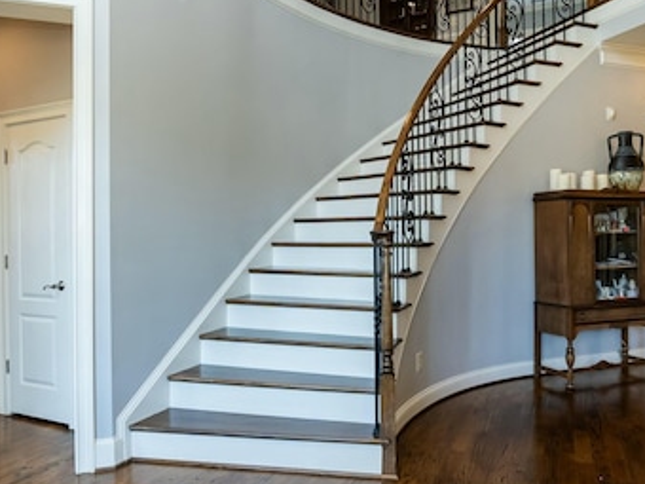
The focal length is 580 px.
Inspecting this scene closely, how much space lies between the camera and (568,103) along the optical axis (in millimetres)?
5140

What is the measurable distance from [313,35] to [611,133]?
9.21 ft

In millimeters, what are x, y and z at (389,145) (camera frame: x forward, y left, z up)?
(5332, -600, 878)

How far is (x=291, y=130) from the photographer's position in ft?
15.1

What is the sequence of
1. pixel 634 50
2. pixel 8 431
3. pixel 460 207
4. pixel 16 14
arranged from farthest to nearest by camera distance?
pixel 634 50, pixel 460 207, pixel 8 431, pixel 16 14

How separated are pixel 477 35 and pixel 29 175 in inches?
186

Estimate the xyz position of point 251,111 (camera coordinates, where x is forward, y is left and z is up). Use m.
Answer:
(4.18, 0.52, 0.94)

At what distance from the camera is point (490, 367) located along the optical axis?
4.76 m

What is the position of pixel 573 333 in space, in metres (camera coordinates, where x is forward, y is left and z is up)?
(4.63, -1.94, -0.71)

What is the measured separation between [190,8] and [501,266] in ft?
10.0

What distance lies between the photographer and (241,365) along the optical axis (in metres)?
3.58

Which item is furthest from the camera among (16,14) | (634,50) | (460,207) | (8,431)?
(634,50)

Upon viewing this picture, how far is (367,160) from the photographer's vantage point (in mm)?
5187

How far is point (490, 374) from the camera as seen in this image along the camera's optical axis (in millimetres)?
4748

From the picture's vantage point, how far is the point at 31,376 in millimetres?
3867

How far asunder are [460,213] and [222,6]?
2238mm

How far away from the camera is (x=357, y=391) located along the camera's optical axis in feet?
10.2

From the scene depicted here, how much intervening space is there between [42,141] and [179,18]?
128cm

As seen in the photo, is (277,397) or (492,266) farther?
(492,266)

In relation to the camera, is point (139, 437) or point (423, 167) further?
point (423, 167)

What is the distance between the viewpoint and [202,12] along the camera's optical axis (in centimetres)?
368

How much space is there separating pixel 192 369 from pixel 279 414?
68cm

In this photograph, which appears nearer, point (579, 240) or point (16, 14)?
point (16, 14)
